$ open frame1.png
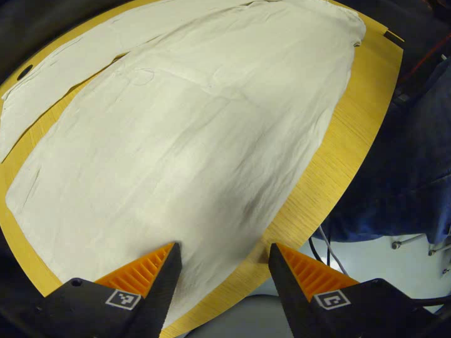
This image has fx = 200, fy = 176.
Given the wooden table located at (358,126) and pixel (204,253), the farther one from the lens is the wooden table located at (358,126).
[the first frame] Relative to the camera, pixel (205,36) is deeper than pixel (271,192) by 1.9 inches.
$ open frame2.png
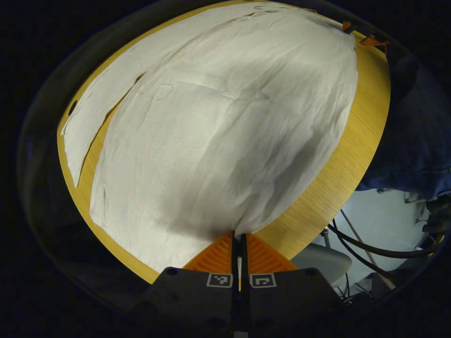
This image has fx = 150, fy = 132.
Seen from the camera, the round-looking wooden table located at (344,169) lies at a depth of 4.6 inches.
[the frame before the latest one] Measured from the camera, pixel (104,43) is 8.3 inches away.
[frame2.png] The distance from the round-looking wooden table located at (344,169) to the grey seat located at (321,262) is 17.6 inches.
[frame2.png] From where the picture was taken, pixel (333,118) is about 4.5 inches away.
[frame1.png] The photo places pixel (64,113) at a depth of 6.8 inches.
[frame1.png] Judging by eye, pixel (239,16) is 9.0 inches from the camera.
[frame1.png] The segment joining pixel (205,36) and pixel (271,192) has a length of 9.3 inches.
